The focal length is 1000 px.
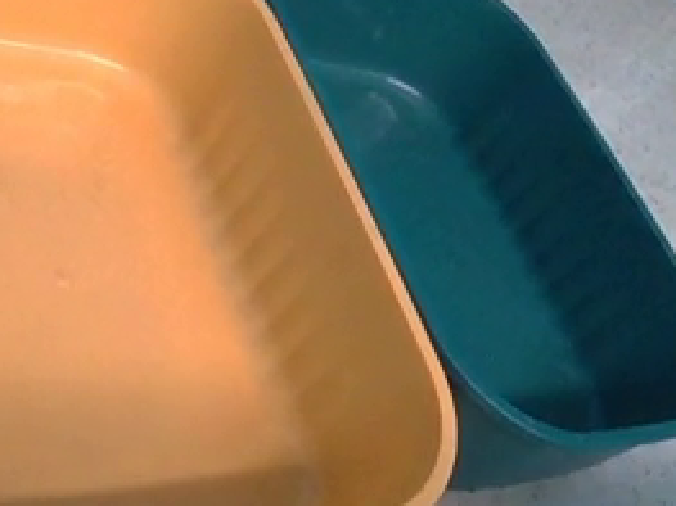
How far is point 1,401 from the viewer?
28.6 centimetres

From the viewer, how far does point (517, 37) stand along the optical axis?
1.613 feet

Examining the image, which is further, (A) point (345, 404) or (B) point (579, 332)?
(B) point (579, 332)

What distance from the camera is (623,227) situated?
1.472 ft

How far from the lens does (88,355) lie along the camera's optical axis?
314 mm

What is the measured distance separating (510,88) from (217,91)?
0.168 m

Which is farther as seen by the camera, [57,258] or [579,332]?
[579,332]

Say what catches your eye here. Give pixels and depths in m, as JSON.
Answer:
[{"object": "orange bin", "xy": [114, 229], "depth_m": 0.354}]

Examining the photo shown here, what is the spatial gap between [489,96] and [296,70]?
167 millimetres

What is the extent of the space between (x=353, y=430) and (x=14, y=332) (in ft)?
0.368

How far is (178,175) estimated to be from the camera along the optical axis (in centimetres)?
38.7

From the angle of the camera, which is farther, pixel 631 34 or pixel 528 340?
pixel 631 34

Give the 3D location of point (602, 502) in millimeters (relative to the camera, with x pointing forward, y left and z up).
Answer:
(419, -109, -104)

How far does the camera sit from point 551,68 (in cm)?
48.0

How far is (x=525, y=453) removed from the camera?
0.330 meters

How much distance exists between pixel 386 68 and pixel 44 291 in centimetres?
24.5

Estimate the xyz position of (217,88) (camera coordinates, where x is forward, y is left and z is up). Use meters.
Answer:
(0.388, 0.047, 0.063)

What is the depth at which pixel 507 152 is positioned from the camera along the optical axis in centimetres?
49.4
